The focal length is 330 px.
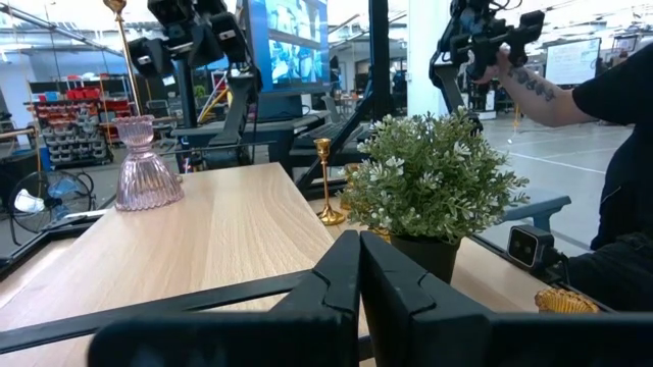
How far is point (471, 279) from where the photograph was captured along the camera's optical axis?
368 millimetres

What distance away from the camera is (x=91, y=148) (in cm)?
362.0

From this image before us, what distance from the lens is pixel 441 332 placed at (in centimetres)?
4.7

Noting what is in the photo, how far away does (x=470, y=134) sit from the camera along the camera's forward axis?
325 millimetres

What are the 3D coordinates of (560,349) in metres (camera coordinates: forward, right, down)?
(0.036, 0.026, 0.018)

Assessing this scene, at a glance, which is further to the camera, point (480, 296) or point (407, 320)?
point (480, 296)

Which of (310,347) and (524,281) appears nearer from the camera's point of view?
(310,347)

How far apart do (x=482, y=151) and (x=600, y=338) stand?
309mm

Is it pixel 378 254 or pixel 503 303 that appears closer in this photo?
pixel 378 254

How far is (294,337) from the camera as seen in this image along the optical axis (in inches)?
1.40

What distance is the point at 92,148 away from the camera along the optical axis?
3627 mm

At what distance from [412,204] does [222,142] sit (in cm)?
50.5

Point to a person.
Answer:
(635, 168)

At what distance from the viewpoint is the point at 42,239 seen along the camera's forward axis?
1.613 ft

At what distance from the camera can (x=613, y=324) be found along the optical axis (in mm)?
35

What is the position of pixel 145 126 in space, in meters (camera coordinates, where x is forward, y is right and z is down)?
(0.333, -0.187, -0.061)

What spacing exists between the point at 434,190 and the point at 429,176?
15mm

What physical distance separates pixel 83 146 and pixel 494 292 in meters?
4.35
